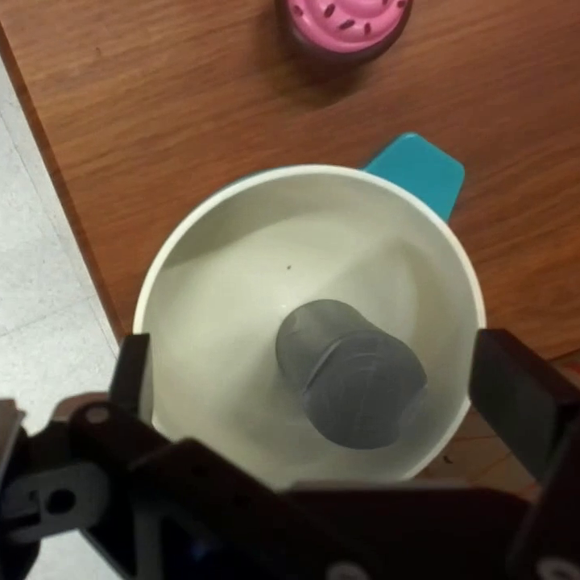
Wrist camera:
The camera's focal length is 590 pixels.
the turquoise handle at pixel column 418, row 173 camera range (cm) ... 20.0
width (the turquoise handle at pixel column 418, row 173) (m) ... 0.017
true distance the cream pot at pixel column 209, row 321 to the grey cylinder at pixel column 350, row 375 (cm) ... 7.5
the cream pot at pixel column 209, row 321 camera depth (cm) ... 25.6
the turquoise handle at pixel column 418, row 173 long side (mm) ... 30
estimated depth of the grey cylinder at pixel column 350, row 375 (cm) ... 20.0
